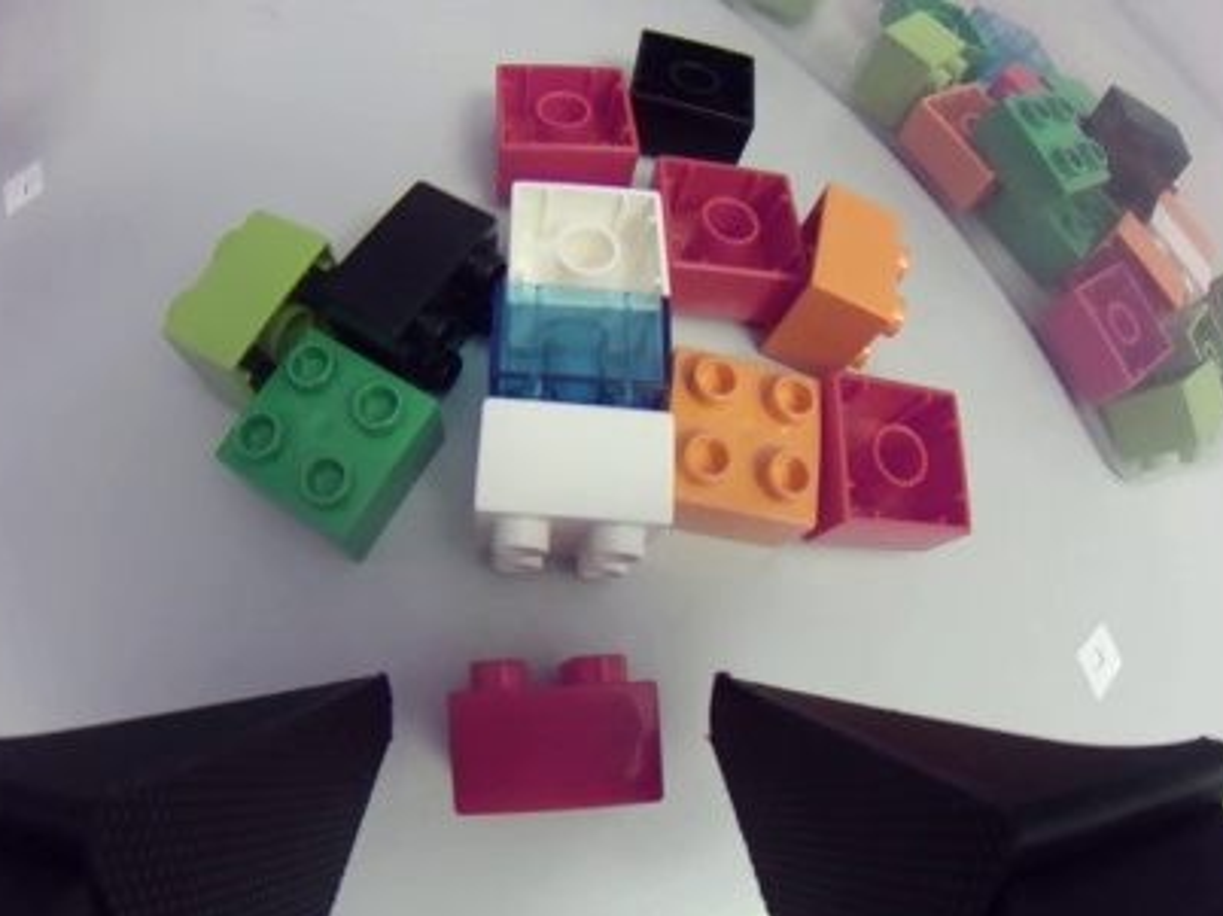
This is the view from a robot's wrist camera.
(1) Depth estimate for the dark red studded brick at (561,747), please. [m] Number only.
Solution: 0.099
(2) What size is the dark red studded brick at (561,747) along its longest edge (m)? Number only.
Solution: 0.031
